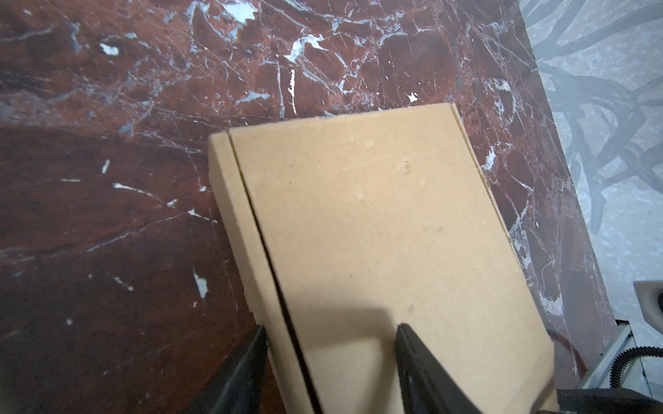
The side-to-side move that centers the gripper on the cardboard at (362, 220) is 14 millimeters to the right.
Only counting the approach direction, the cardboard is forward of the fingertip plane by 25 millimeters.
To aim directly at the cardboard, the end effector must shift, in its own camera frame, up.
